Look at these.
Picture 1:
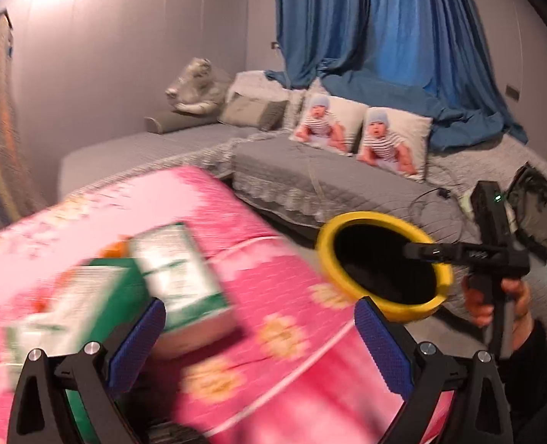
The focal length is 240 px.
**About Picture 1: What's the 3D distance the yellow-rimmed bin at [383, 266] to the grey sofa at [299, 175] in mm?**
606 millimetres

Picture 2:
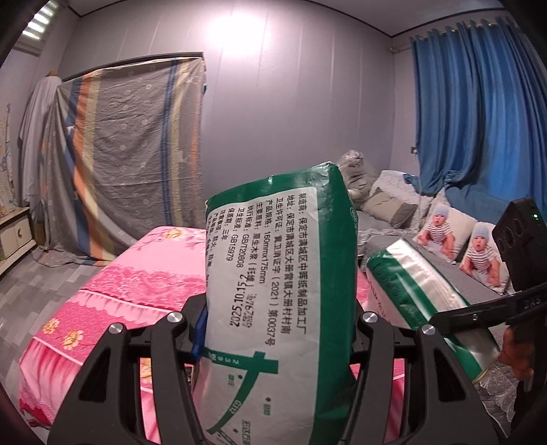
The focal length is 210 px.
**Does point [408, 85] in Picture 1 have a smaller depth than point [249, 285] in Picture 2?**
no

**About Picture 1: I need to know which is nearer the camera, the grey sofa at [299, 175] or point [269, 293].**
point [269, 293]

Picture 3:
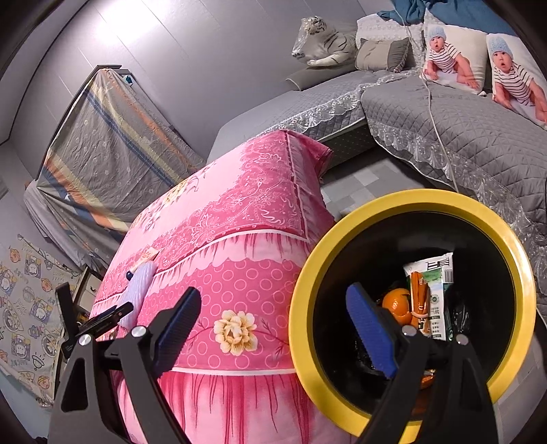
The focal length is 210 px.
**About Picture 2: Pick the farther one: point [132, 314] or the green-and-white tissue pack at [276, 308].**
point [132, 314]

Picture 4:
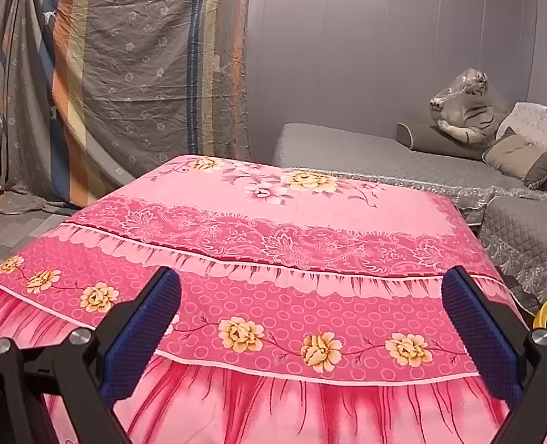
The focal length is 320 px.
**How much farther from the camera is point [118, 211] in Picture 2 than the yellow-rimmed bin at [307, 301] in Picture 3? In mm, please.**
1101 millimetres

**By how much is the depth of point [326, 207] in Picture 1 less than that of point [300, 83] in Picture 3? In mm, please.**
397 millimetres

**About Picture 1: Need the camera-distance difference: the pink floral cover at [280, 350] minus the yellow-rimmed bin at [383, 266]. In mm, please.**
-304 millimetres

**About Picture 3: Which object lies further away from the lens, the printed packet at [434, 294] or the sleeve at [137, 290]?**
the sleeve

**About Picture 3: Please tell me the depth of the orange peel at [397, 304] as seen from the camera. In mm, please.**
246 millimetres

